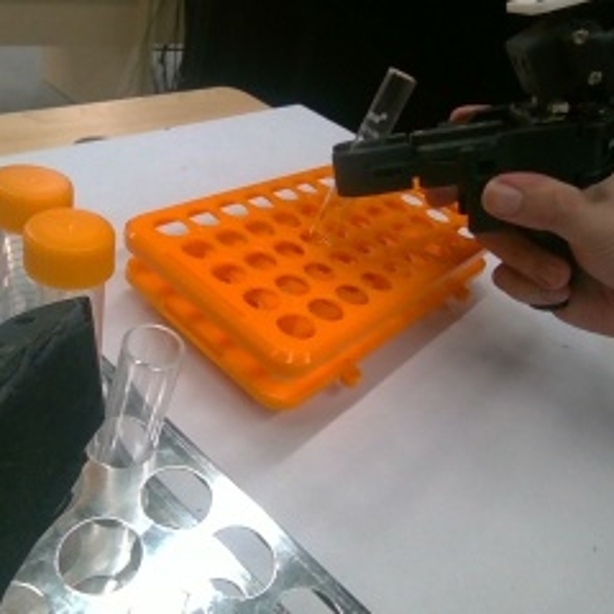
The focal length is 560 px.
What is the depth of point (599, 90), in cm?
24.2
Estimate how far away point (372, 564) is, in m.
0.23
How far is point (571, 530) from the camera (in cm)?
26.8
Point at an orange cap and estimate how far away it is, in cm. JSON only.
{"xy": [70, 236], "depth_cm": 12.9}
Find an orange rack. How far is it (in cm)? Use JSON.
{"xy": [287, 300], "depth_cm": 26.6}
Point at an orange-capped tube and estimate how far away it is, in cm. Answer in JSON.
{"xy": [26, 188], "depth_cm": 14.1}
